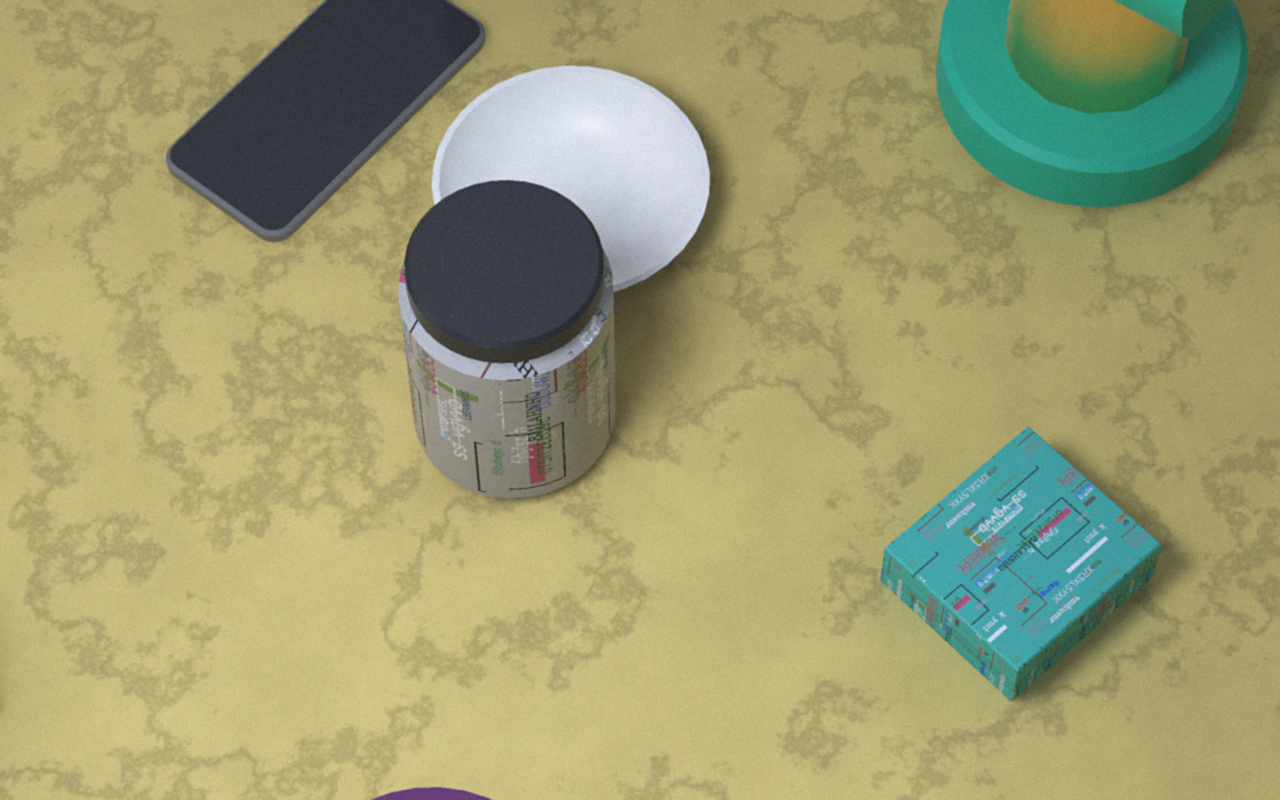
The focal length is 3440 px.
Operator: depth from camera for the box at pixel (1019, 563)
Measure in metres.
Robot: About 1.40m
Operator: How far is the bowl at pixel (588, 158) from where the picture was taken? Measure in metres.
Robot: About 1.53m
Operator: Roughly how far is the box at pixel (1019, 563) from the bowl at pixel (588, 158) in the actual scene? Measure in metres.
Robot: About 0.28m
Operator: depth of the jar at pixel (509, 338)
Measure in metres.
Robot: About 1.34m
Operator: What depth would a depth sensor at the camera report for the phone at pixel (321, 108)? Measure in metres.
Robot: About 1.54m
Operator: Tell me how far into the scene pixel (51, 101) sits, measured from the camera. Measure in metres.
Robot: About 1.55m
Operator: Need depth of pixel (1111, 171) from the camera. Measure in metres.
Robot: About 1.49m
